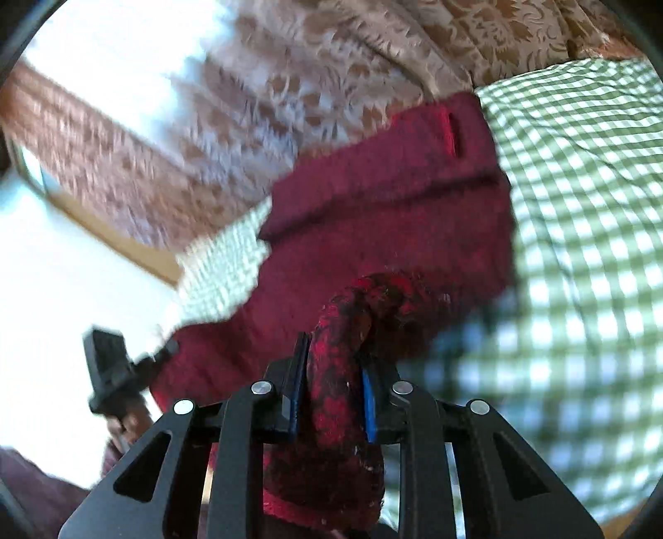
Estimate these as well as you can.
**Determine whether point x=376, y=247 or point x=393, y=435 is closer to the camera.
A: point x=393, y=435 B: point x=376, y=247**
A: point x=393, y=435

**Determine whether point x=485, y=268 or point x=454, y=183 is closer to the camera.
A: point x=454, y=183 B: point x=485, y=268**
B: point x=485, y=268

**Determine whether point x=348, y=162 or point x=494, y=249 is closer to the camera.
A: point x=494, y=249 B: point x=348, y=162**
A: point x=494, y=249

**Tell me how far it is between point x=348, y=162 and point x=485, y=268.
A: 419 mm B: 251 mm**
B: 251 mm

